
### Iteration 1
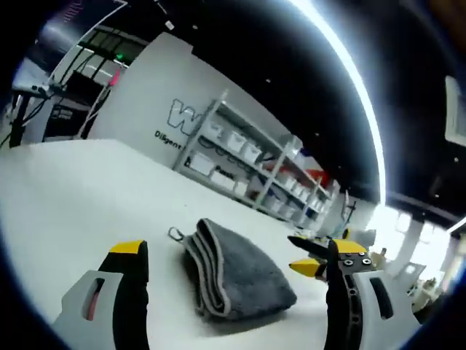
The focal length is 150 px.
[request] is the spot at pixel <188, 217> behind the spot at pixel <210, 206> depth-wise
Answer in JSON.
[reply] {"answer": false}
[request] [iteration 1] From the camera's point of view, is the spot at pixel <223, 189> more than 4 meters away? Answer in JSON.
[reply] {"answer": false}
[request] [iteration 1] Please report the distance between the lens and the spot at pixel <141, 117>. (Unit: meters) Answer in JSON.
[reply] {"answer_m": 2.16}

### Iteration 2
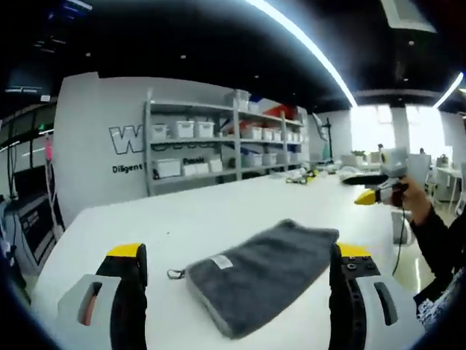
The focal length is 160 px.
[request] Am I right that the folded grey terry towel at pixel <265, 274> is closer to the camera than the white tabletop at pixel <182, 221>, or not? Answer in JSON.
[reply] {"answer": true}
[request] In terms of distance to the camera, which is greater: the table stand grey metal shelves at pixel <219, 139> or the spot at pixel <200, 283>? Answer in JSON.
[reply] {"answer": "table stand grey metal shelves at pixel <219, 139>"}
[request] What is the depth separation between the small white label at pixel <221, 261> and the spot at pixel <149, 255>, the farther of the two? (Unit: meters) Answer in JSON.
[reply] {"answer_m": 0.05}
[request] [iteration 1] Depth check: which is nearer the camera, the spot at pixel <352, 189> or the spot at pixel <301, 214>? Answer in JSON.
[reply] {"answer": "spot at pixel <301, 214>"}
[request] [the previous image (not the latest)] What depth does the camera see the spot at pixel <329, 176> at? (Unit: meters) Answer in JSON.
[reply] {"answer_m": 4.56}
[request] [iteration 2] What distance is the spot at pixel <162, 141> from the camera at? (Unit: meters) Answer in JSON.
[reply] {"answer_m": 1.97}
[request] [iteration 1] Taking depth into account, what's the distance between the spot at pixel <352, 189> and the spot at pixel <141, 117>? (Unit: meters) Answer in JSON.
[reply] {"answer_m": 6.71}
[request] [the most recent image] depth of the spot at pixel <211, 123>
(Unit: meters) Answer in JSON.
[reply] {"answer_m": 2.40}
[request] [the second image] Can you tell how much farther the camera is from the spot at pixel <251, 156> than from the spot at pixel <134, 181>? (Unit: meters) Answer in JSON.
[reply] {"answer_m": 1.10}
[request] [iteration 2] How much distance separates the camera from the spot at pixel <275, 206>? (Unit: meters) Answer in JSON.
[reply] {"answer_m": 0.69}
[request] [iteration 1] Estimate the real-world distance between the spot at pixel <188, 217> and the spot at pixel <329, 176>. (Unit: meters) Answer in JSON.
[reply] {"answer_m": 5.31}
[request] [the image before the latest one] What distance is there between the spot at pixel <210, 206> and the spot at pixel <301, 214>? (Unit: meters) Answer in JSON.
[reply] {"answer_m": 3.53}
